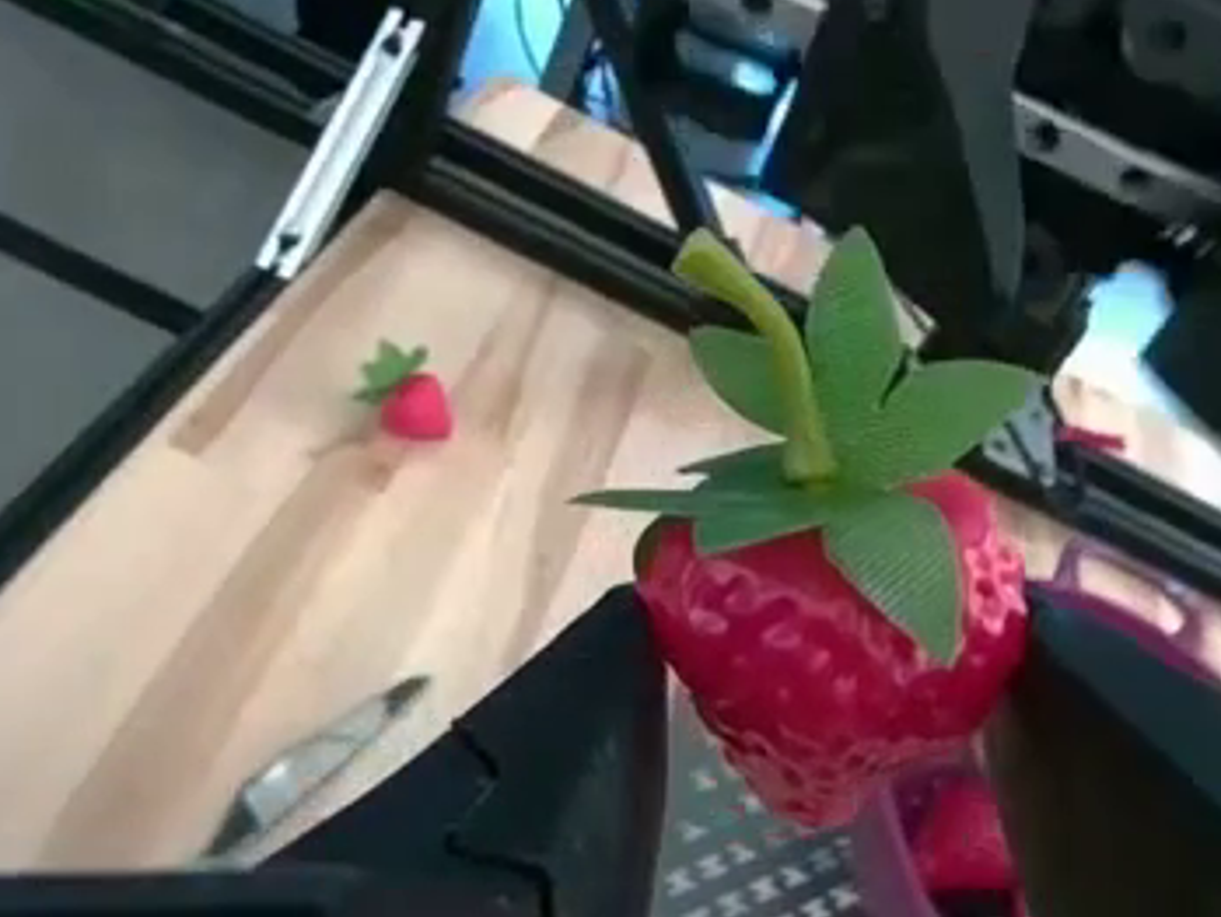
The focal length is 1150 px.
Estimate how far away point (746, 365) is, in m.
0.10
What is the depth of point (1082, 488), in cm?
72.3
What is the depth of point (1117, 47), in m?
0.21
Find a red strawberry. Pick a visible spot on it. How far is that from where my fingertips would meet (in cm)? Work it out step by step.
Where the fingertips would meet: pixel (850, 642), depth ≈ 10.9 cm
Red strawberry: pixel (960, 845), depth ≈ 30.9 cm
Ahead = object depth − fingertip depth = 30.9 − 10.9 = 20.0 cm
Right of the fingertips ≈ 4.9 cm
Down from the fingertips ≈ 9.0 cm
Distance = √(ahead² + right² + down²) = √(20.0² + 4.9² + 9.0²) = 22.5 cm
